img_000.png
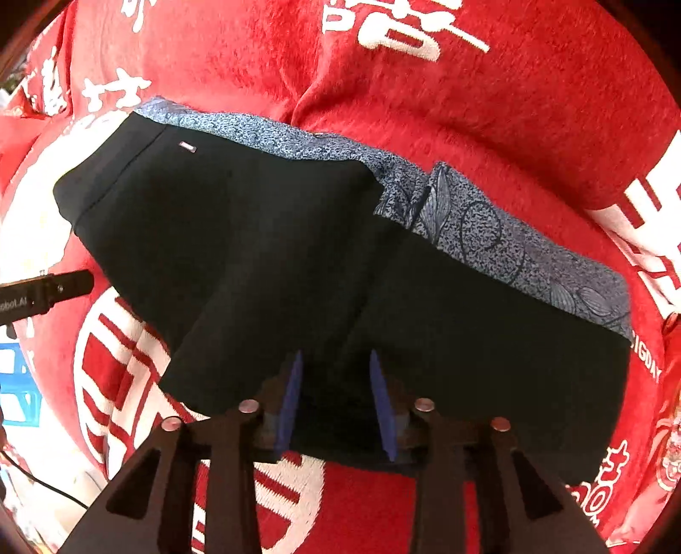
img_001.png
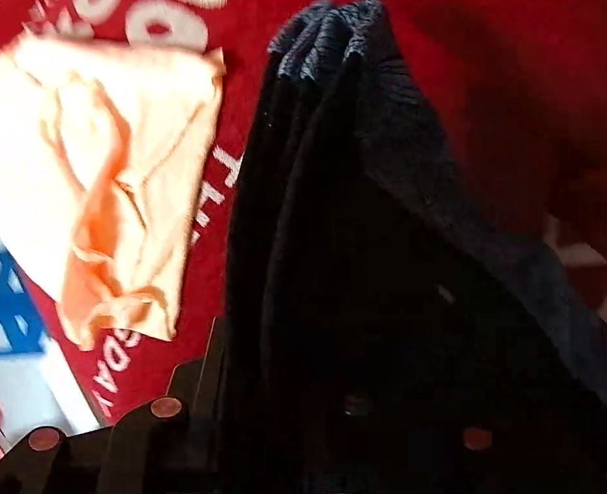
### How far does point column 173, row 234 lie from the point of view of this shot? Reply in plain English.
About 36.5 cm.

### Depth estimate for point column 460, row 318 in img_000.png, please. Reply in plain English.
The camera is 13.0 cm from point column 460, row 318 in img_000.png.

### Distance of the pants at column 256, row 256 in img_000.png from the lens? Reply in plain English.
Estimated at 15.2 cm.

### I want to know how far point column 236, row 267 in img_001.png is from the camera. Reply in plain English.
That's 11.3 cm.

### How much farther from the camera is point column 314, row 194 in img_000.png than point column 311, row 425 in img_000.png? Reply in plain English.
Point column 314, row 194 in img_000.png sits 3.3 cm further back.

